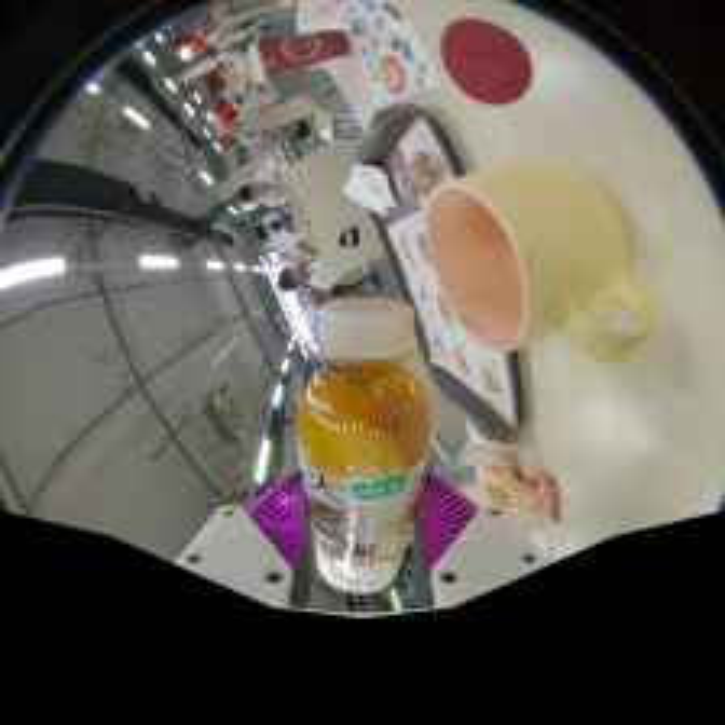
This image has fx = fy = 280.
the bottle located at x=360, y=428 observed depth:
9 cm
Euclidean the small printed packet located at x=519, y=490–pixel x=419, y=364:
46 cm
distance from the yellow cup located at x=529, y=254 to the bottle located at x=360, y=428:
8 cm
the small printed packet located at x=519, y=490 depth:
30 cm
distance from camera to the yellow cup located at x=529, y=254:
8 cm
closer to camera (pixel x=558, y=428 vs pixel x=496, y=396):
pixel x=558, y=428
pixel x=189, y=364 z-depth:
460 cm
